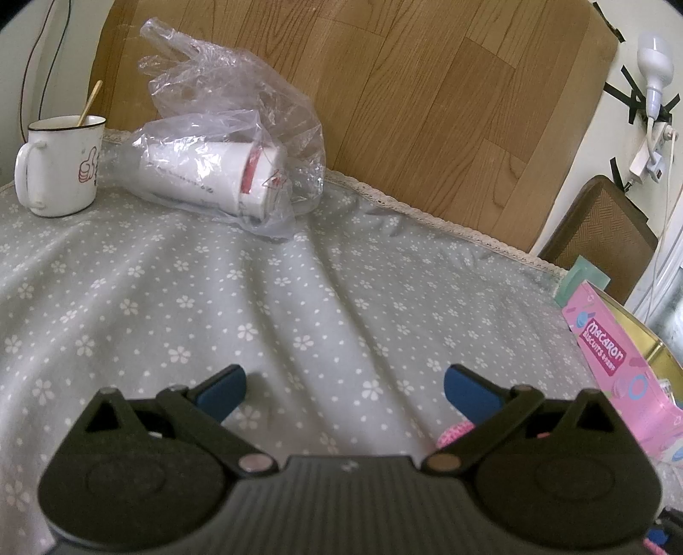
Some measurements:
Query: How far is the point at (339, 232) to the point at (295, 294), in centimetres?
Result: Roughly 16.1 centimetres.
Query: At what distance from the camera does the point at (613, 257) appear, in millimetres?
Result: 458 millimetres.
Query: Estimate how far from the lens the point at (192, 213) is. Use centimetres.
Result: About 27.2 centimetres from the camera.
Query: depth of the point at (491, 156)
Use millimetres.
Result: I'd say 379 millimetres.
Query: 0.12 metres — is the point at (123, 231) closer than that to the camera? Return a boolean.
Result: false
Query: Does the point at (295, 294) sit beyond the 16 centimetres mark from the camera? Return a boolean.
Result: true
